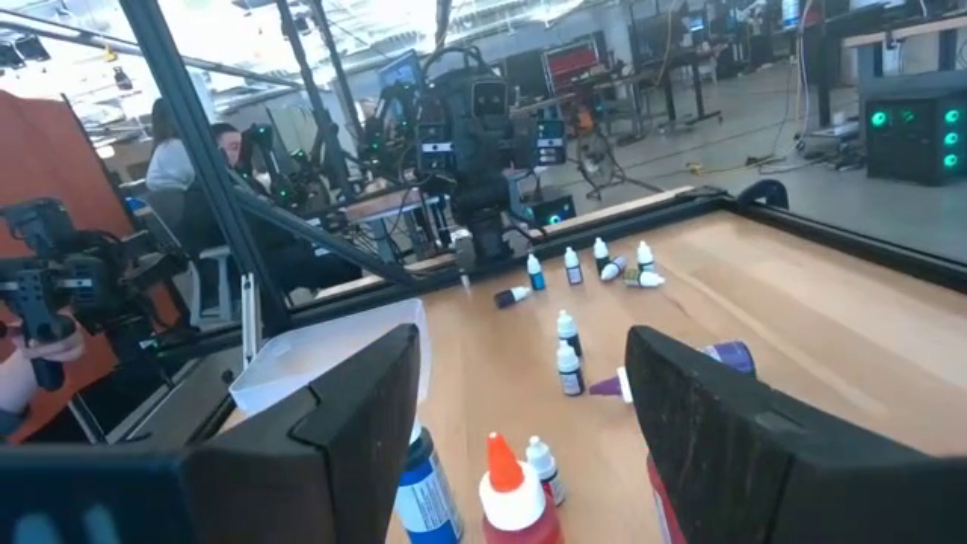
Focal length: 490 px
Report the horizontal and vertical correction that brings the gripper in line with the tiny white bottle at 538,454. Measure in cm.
That's 2.4 cm right and 15.9 cm down.
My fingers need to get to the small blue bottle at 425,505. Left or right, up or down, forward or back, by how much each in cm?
Should be 4.5 cm left, 17.6 cm down and 12.4 cm forward.
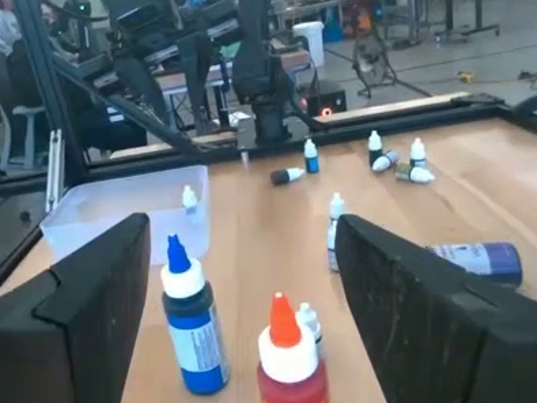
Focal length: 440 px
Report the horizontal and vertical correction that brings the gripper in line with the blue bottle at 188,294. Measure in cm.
That's 2.3 cm left and 12.2 cm down.
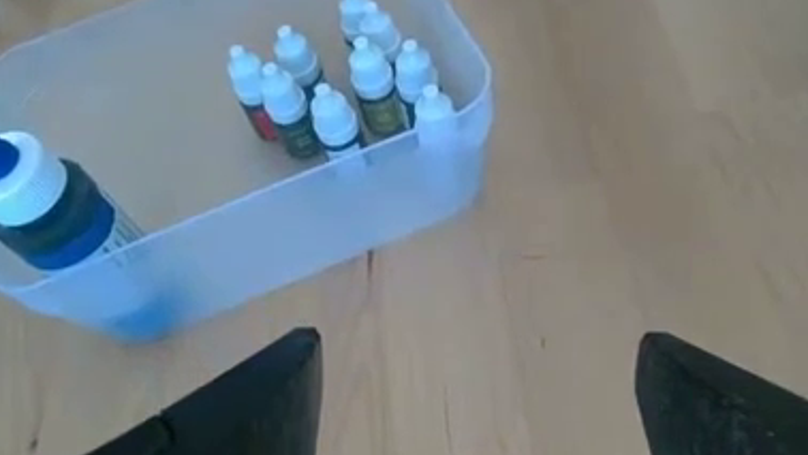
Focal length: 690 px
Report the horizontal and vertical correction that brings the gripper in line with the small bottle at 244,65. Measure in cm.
That's 8.5 cm left and 2.8 cm up.
